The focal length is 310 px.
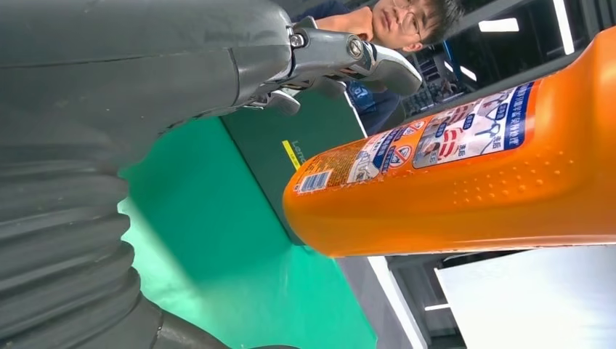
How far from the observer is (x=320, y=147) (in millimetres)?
490

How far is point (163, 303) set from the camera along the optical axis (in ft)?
1.15

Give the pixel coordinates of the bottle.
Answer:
(465,182)
